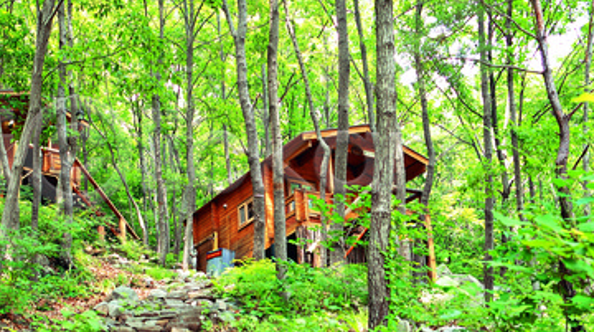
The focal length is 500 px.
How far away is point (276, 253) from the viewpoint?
9515 millimetres

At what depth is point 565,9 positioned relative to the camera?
1217 centimetres

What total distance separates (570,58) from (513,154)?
11.2 feet

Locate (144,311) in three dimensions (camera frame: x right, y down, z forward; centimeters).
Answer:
(-285, 271, 913)

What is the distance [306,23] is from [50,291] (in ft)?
43.7

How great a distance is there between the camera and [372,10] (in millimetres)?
16777

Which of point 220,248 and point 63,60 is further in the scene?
point 220,248

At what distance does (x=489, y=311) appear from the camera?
3258 mm

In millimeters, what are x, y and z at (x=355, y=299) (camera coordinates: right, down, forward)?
(898, 2120, 8220)

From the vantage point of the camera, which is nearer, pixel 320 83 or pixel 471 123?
pixel 471 123

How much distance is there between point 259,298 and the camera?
30.1 ft

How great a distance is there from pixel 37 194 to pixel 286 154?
1022cm

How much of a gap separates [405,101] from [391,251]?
15334 mm

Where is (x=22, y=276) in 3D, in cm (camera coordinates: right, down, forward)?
(-450, 182, 776)

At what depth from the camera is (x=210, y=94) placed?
79.3ft

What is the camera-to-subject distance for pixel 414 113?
60.2 ft

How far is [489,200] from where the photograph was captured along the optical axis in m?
12.7

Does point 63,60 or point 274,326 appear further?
point 63,60

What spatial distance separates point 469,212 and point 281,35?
9.38 metres

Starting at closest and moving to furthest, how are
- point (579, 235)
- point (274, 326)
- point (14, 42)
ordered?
1. point (579, 235)
2. point (274, 326)
3. point (14, 42)

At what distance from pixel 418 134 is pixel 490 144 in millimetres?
19763

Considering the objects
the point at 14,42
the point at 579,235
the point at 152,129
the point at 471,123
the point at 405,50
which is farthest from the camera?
the point at 152,129

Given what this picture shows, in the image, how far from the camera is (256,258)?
34.7ft
